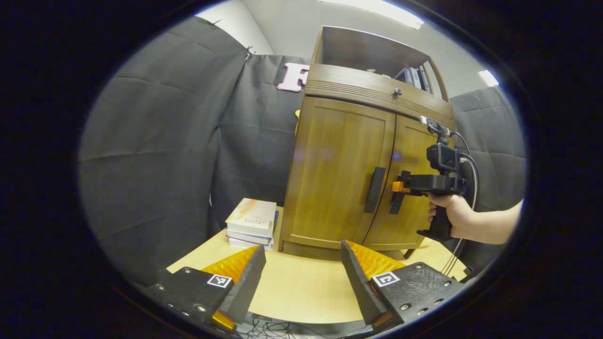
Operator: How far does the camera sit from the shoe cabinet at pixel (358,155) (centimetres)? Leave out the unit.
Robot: 39.4
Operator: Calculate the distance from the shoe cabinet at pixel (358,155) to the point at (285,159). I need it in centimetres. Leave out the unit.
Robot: 56.0
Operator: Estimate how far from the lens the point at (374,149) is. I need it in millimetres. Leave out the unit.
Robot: 384
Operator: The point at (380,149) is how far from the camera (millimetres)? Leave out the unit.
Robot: 380
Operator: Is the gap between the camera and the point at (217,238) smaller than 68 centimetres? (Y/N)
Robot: Y.
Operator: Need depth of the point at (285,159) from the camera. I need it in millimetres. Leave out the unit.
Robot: 895
